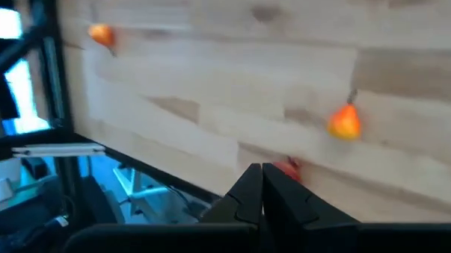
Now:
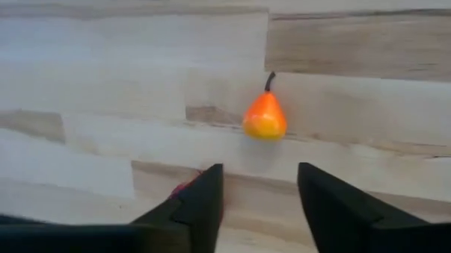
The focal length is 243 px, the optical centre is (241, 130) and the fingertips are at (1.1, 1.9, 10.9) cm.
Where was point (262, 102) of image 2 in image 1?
[344, 111]
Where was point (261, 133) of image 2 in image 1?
[340, 134]
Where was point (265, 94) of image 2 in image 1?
[347, 106]
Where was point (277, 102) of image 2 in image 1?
[356, 113]
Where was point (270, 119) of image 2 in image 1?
[349, 125]
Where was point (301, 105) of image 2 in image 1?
[376, 117]
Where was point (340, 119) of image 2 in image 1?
[407, 132]
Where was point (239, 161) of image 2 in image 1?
[318, 153]
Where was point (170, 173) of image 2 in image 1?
[265, 154]
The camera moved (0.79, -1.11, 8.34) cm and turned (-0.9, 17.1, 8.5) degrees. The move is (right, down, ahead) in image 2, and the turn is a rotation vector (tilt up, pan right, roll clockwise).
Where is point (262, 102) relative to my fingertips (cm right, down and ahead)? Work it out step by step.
Same point in image 1: (344, 111)
Lens distortion: small
Without the rotation = (344, 111) rotated by (0.9, -17.1, -8.5) degrees = (262, 100)
Parallax in y = 100 − 102 = -2 px, too small to triangulate
Estimated depth ≈ 17.1 cm
Right of the camera = (x − centre x) × depth / focal length = (262 − 241) × 17.1 / 243 = 1.5 cm
Down from the camera = (y − centre y) × depth / focal length = (102 − 130) × 17.1 / 243 = -2.0 cm
Offset = (right, down, depth) − fingertips = (1.5, -2.0, 17.1) − (1.1, 1.9, 10.9) = (0.4, -3.9, 6.2) cm
Between the fingers? no
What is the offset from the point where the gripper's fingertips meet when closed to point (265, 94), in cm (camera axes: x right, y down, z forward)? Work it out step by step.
Same point in image 1: (347, 106)
Lens distortion: small
Without the rotation = (347, 106) rotated by (0.9, -17.1, -8.5) degrees = (264, 95)
Parallax in x = 264 − 265 = -1 px, too small to triangulate
Estimated depth ≈ 17.6 cm
Right of the camera = (x − centre x) × depth / focal length = (265 − 241) × 17.6 / 243 = 1.7 cm
Down from the camera = (y − centre y) × depth / focal length = (94 − 130) × 17.6 / 243 = -2.6 cm
Offset = (right, down, depth) − fingertips = (1.7, -2.6, 17.6) − (1.1, 1.9, 10.9) = (0.6, -4.5, 6.7) cm
Between the fingers? no
